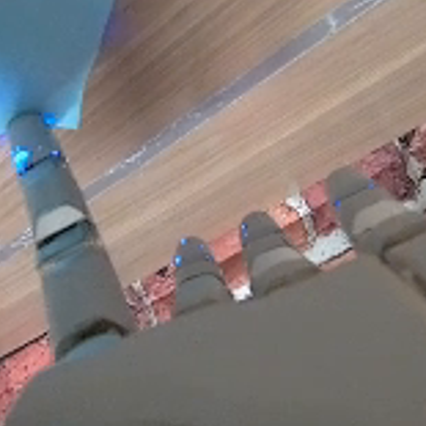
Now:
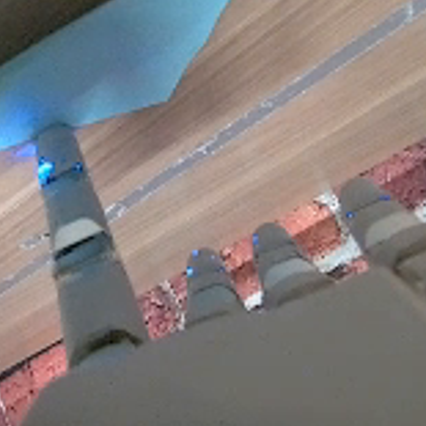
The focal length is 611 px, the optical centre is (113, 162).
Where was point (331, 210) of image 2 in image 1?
[298, 212]
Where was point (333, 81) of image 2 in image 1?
[266, 90]
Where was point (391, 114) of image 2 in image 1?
[344, 120]
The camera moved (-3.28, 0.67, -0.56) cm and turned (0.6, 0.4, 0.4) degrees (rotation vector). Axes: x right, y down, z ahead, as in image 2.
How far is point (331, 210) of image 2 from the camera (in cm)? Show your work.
Match in image 1: (298, 212)
Lens distortion: small
With the camera's turn undone = (298, 212) rotated by (-0.6, -0.4, -0.4) degrees = (294, 217)
Disparity in x = 294 - 331 = -37 px
Pixels from centre = 294 - 113 = 181 px
Depth = (focal length × move right - pixels from centre × move ahead) / disparity = (611 × (-3.28) - 181 × (-0.56)) / (-37) = (-2004.08 - (-101.36)) / (-37) = -1902.72 / (-37) = 51.4 cm
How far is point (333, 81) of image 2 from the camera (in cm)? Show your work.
Match in image 1: (266, 90)
Lens distortion: small, but non-square pixels can throw off triangulation
Estimated depth ≈ 26.6 cm
